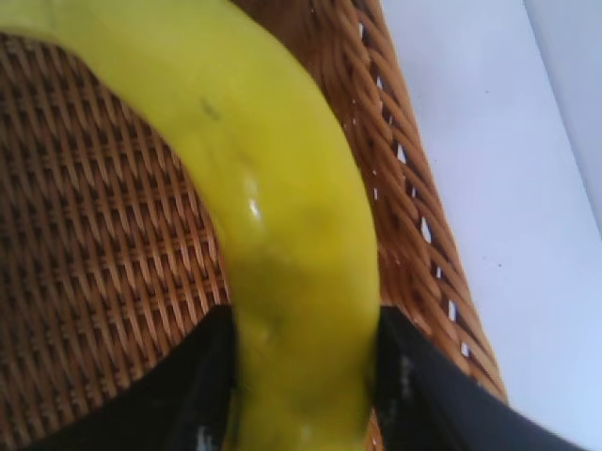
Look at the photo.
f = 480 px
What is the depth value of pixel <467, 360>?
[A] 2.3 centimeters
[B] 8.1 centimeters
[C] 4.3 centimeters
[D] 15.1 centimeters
D
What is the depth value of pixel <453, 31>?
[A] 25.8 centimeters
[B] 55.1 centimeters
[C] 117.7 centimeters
A
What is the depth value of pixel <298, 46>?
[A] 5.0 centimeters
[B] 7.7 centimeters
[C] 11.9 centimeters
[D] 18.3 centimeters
D
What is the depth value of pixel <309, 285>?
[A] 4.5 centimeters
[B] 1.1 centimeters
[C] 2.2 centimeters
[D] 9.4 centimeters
D
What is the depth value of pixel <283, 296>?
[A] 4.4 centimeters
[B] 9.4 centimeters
B
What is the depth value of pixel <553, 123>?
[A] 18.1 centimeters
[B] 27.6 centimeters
B
